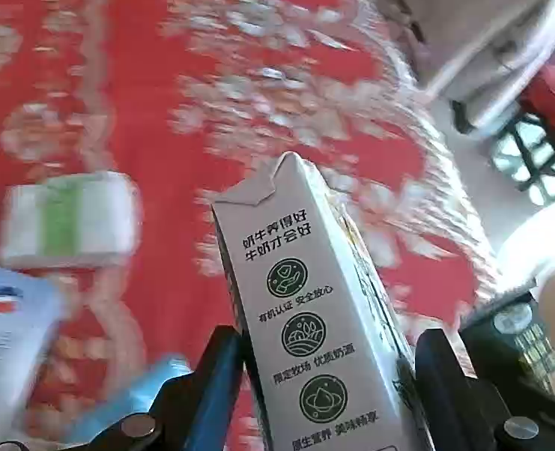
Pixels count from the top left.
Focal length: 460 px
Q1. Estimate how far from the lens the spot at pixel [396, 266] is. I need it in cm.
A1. 29.5 cm

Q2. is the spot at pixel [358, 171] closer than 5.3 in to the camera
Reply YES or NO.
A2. NO

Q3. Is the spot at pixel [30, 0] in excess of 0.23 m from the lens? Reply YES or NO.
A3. YES

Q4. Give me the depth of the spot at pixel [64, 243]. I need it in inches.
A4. 9.0 in

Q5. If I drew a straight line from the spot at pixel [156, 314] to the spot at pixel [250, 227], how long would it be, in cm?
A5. 13.0 cm

